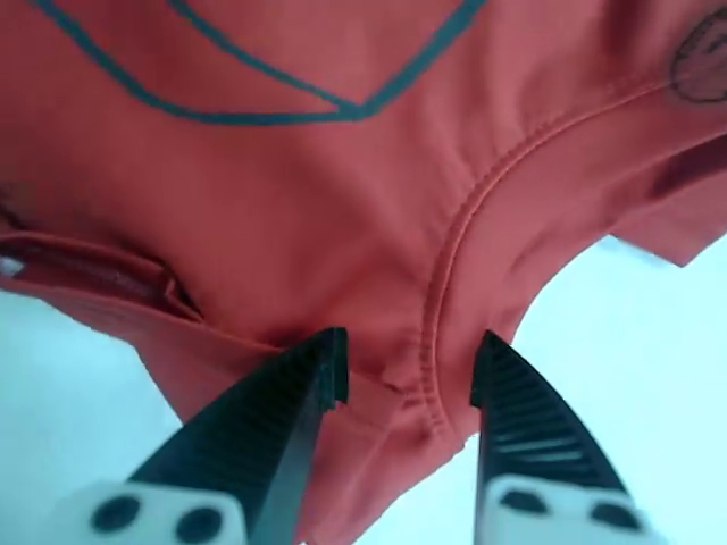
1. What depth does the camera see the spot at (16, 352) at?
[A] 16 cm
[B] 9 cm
A
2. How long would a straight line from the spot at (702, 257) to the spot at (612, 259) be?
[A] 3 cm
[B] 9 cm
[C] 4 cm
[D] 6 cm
A
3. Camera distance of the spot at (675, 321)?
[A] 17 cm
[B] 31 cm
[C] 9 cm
A
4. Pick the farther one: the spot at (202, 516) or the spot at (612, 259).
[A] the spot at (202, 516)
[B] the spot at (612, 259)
B
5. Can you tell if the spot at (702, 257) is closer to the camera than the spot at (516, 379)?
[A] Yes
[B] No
B
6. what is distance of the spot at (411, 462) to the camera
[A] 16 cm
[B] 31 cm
A
